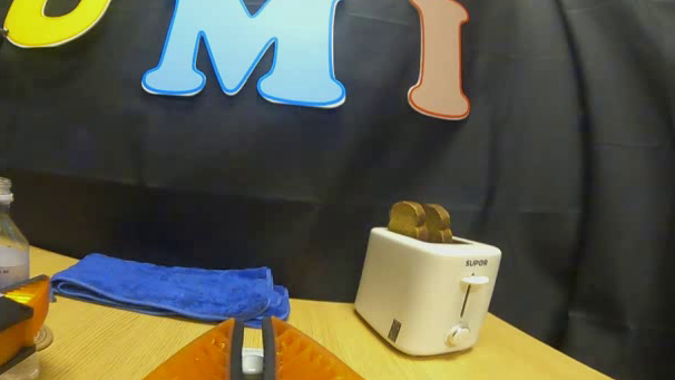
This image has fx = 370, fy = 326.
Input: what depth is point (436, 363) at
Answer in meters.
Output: 0.399 m
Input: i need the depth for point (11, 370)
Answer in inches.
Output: 6.1 in
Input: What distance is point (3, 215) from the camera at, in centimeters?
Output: 17.2 cm
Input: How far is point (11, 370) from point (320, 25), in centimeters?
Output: 70.5 cm
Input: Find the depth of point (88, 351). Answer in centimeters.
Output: 27.4 cm
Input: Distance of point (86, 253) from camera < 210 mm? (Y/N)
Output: N
